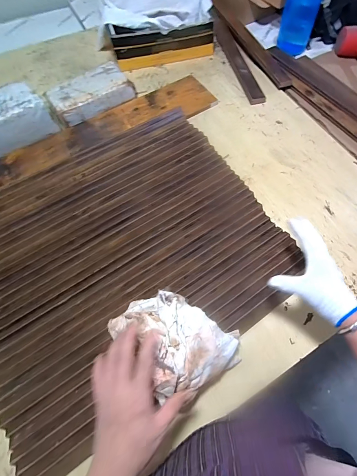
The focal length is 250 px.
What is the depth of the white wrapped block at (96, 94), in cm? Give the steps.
Edges: (55, 111), (127, 77)
True span ≈ 21.1 cm
Span in the image = √((127 - 55)² + (111 - 77)²) = 80 px
Distance = focal length × true span / span in the image = 250 × 21.1 / 80 = 65.9 cm
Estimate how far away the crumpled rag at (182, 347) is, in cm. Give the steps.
Edges: (130, 303), (196, 394)
True span ≈ 17.8 cm
Span in the image = √((196 - 130)² + (394 - 303)²) = 112 px
Distance = focal length × true span / span in the image = 250 × 17.8 / 112 = 39.7 cm
